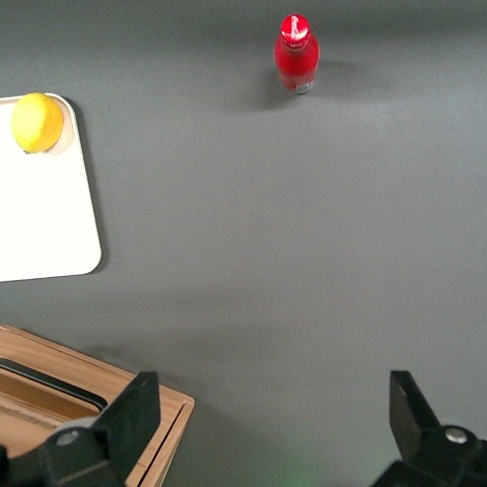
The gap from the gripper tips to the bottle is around 37.2 centimetres.
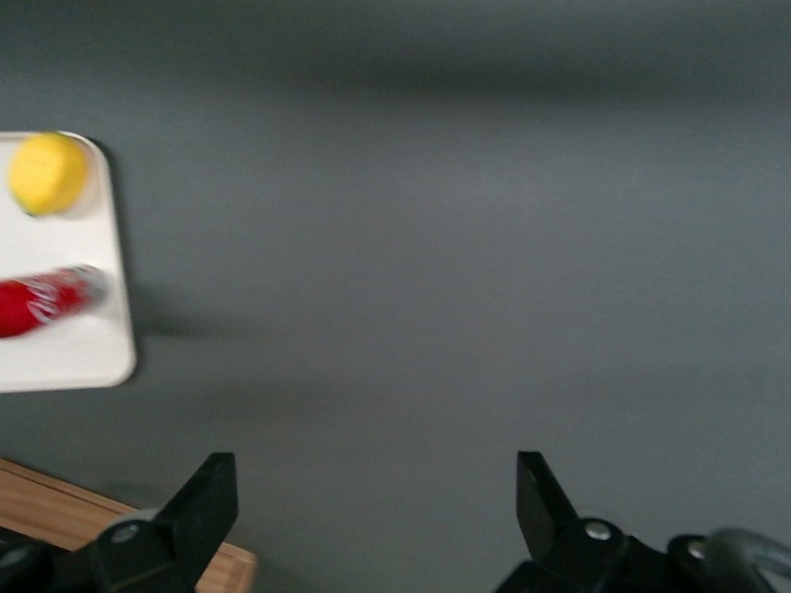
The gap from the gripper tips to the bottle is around 39.0 centimetres.
